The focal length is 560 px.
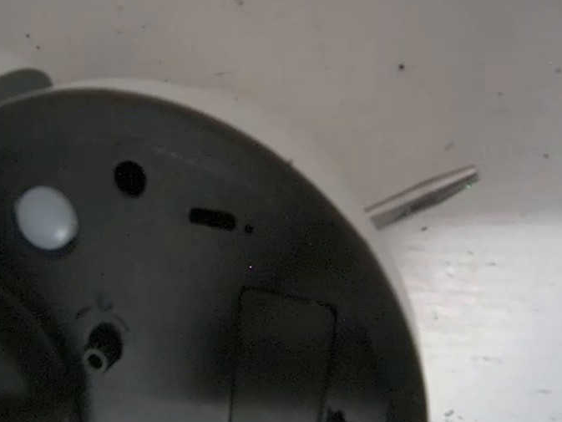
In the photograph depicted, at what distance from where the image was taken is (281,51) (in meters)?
0.137

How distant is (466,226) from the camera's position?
0.144 m

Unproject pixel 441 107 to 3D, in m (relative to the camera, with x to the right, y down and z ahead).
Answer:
(0.036, -0.022, 0.135)

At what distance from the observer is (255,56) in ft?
0.453

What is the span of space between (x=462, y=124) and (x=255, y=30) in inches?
2.08

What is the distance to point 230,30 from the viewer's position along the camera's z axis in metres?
0.137

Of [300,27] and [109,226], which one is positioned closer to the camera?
[109,226]

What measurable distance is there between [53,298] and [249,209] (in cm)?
4.3

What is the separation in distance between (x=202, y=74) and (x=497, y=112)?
2.76 inches

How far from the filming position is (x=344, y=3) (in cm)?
13.1

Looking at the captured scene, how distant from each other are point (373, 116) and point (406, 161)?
0.013 m

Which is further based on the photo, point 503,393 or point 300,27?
point 503,393

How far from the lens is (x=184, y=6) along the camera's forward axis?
5.39 inches

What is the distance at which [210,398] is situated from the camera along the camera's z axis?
107mm

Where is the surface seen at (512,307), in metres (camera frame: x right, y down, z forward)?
(0.057, 0.023, 0.149)

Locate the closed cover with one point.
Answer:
(275, 412)

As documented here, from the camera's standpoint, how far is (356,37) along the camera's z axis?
0.133 meters

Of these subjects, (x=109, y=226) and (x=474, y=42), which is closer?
(x=109, y=226)
